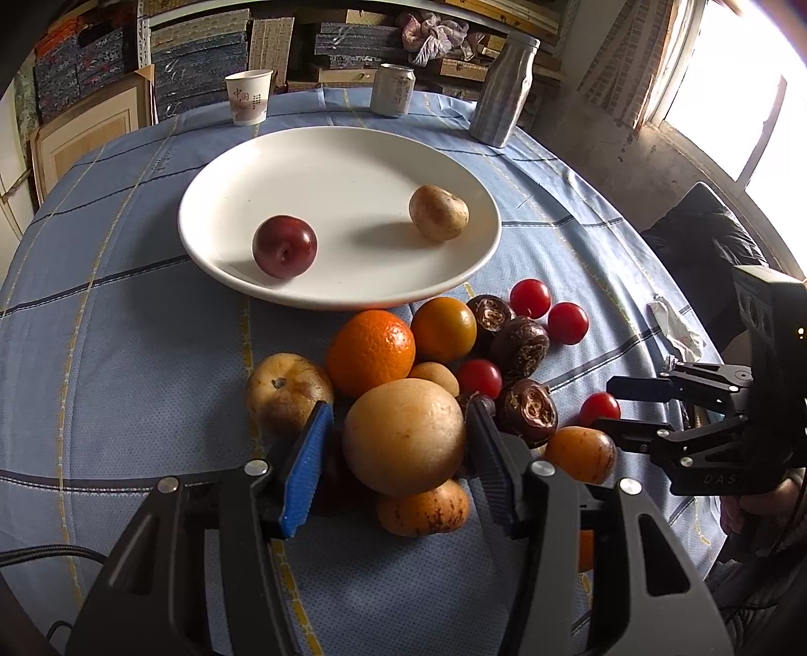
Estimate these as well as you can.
Q1. how wide would u say the pale round fruit at (404, 429) is
Use millimeters.
A1. 43 millimeters

Q2. quick check: the tan fruit at (441, 508) or the white plate at (348, 180) closer to cam?
A2. the tan fruit

Q3. In this picture, how far from the camera is the dark red fruit at (284, 242) in millimeters?
A3. 163 millimeters

